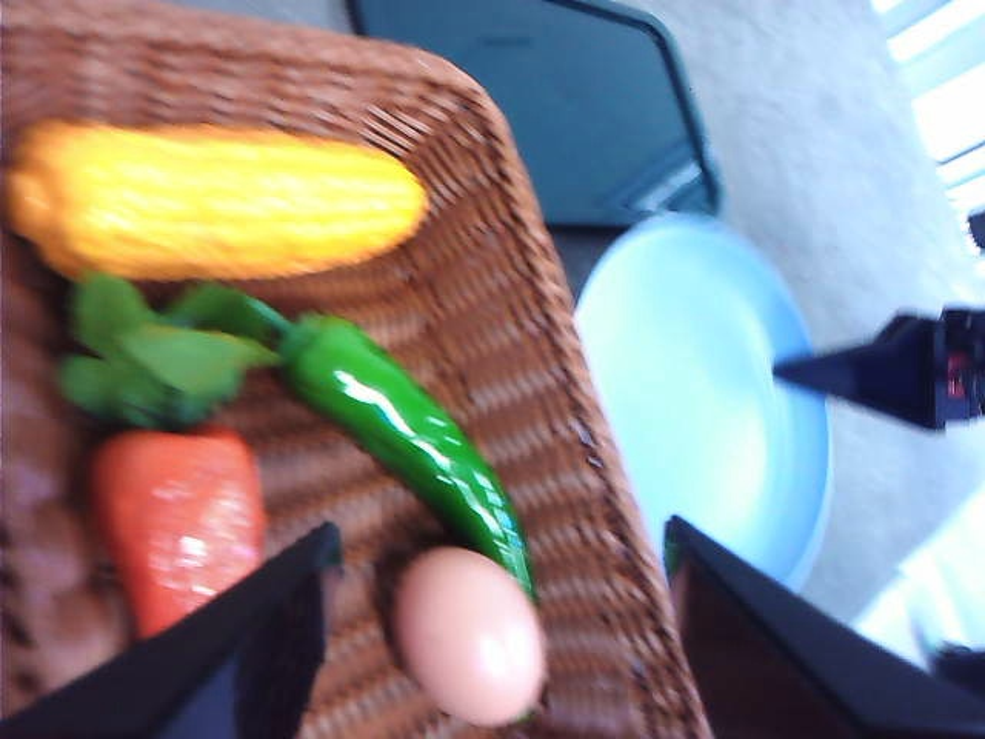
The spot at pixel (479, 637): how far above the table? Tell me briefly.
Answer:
The spot at pixel (479, 637) is 5.1 cm above the table.
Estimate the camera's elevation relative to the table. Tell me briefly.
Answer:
The lens's height over the table is 24.4 cm.
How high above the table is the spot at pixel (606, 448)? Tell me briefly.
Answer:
The spot at pixel (606, 448) is 6.3 cm above the table.
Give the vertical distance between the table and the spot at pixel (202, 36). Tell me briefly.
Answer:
Measured up from the table, the spot at pixel (202, 36) is at 6.1 cm.
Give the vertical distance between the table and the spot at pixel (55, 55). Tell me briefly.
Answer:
Measured up from the table, the spot at pixel (55, 55) is at 5.0 cm.
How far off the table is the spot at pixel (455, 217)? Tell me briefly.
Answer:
The spot at pixel (455, 217) is 3.8 cm above the table.
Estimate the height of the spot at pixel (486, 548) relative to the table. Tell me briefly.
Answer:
The spot at pixel (486, 548) is 3.3 cm above the table.
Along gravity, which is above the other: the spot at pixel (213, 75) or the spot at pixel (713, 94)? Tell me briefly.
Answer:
The one that's higher is the spot at pixel (213, 75).
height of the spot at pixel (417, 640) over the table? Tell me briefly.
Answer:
Relative to the table, the height of the spot at pixel (417, 640) is 3.8 cm.
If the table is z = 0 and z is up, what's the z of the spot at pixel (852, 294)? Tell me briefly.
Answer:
The spot at pixel (852, 294) is 0.0 cm above the table.
